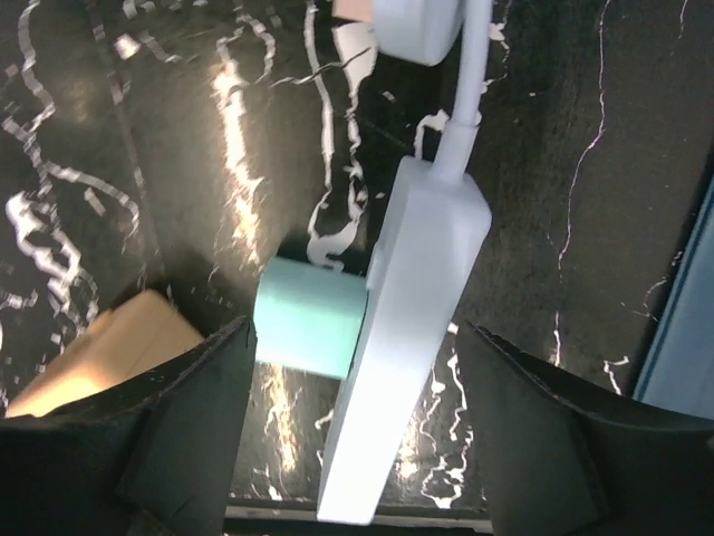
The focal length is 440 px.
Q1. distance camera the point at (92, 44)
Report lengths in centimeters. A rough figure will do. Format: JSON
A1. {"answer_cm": 15}

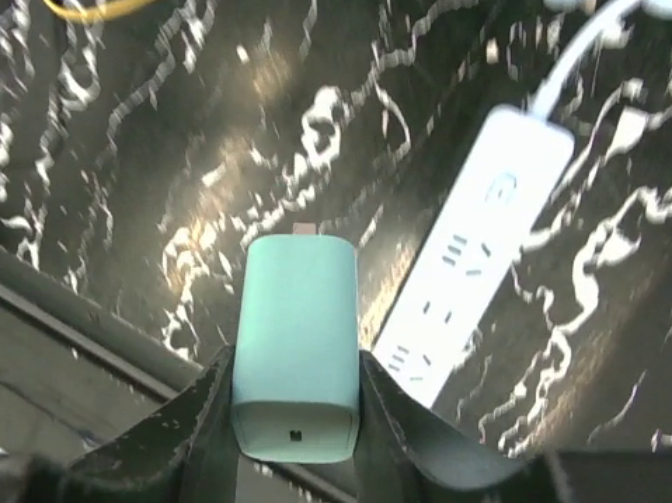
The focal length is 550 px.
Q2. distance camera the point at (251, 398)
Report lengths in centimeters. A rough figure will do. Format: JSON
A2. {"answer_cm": 11}

